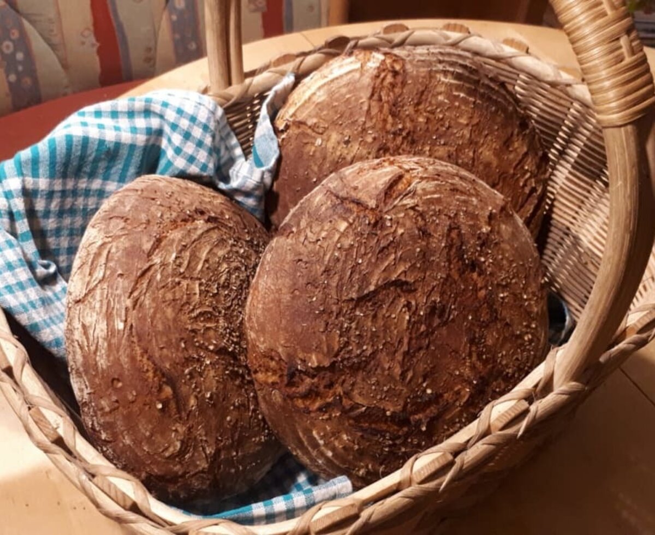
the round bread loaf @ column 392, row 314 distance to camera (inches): 27.5
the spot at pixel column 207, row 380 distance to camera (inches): 28.9
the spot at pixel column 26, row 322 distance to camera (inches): 30.2
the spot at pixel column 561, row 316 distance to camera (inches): 34.8
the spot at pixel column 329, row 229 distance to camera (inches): 28.0
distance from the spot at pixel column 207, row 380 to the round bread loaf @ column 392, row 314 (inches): 5.9
